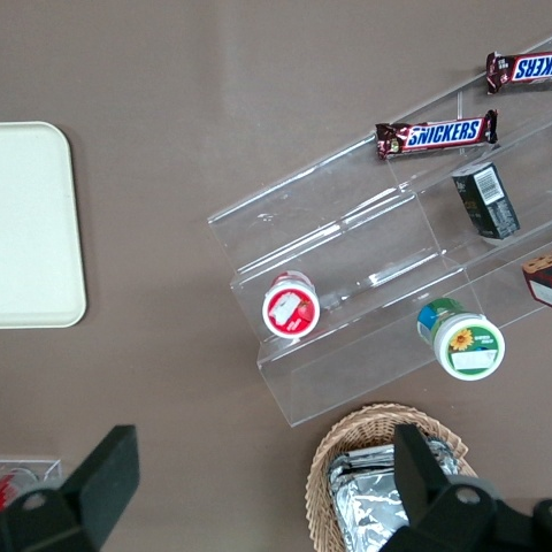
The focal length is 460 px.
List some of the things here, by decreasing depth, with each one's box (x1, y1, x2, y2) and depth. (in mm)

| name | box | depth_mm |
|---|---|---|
| wicker basket | [306, 404, 476, 552] | 587 |
| Snickers candy bar | [376, 110, 497, 160] | 506 |
| small black box | [452, 163, 520, 239] | 428 |
| white jar with red lid | [262, 270, 321, 339] | 408 |
| white jar with green label | [417, 298, 505, 381] | 352 |

